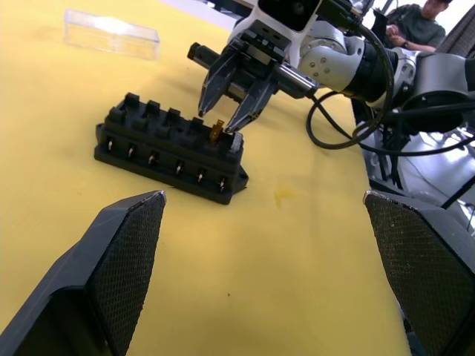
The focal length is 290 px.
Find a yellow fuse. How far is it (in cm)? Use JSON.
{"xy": [217, 129], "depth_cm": 20.0}
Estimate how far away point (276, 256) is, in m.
0.186
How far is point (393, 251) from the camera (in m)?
0.084
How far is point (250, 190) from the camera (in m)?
0.226
